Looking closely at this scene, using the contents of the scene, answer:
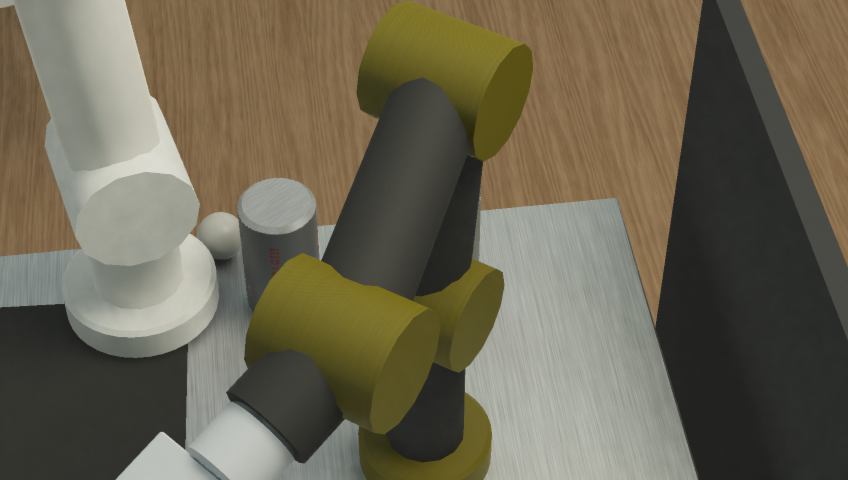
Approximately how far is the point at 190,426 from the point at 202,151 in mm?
1326

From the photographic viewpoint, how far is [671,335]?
174.7 cm

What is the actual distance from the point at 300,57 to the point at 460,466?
5.250 feet

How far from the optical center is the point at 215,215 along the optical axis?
1578 millimetres

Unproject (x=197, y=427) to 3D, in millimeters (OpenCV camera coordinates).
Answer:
(-188, 156, 1468)

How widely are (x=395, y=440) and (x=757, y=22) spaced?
1.754 meters

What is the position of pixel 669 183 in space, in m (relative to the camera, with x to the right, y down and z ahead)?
(0.376, -0.087, 2.703)

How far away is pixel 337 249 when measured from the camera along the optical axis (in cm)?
108.0

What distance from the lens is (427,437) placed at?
4.518 ft

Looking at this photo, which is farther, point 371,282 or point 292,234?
point 292,234

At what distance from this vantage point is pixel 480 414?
56.40 inches

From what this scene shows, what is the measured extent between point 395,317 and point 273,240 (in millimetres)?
444

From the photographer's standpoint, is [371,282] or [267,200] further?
[267,200]

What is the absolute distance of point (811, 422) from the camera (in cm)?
131.2

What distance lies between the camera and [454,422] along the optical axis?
1378mm

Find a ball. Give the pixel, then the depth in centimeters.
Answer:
(220, 235), 156.7 centimeters

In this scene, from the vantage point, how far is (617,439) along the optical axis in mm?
1459
